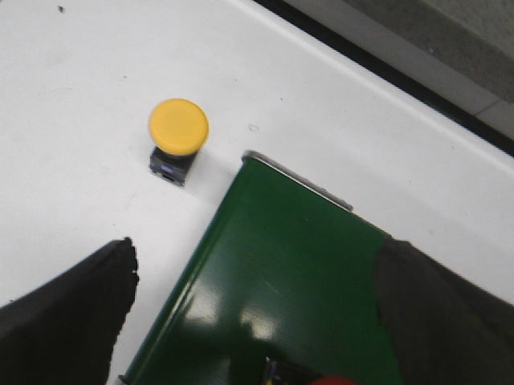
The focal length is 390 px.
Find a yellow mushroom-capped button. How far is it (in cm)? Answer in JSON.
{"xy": [179, 124], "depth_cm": 25.0}
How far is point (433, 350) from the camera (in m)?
0.082
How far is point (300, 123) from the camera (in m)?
0.351
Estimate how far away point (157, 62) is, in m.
0.340
